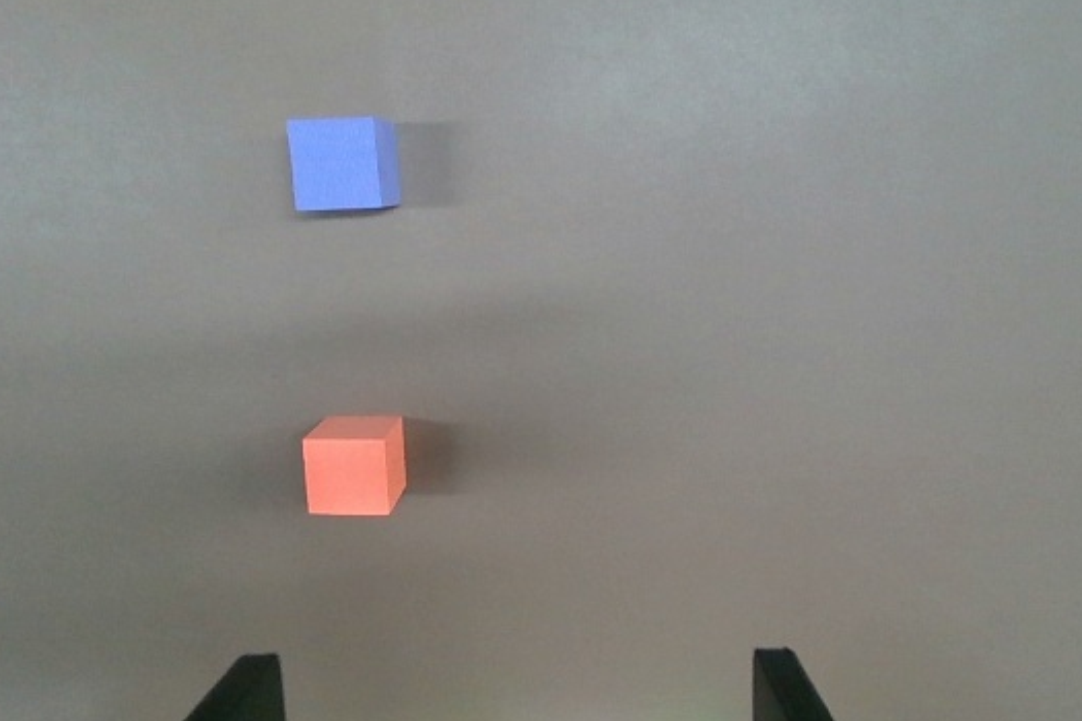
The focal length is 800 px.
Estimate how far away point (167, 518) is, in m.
0.67
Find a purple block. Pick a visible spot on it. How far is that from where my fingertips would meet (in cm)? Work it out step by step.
Where the fingertips would meet: at (519, 664), depth ≈ 16.4 cm
Purple block: at (341, 165), depth ≈ 53.6 cm
Ahead = object depth − fingertip depth = 53.6 − 16.4 = 37.2 cm
Right of the fingertips ≈ -14.5 cm
Down from the fingertips ≈ -20.0 cm
Distance = √(ahead² + right² + down²) = √(37.2² + (-14.5)² + (-20.0)²) = 44.7 cm
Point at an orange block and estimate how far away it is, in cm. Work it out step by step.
Pixel: (355, 466)
Edges: (303, 465), (407, 465)
Size in the image = 407 − 303 = 104 px
Physical size ≈ 7.8 cm
Depth = focal length × physical size ÷ size in the image = 800 × 7.8 ÷ 104 = 60.0 cm
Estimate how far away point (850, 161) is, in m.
0.59
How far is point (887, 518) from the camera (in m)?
0.66
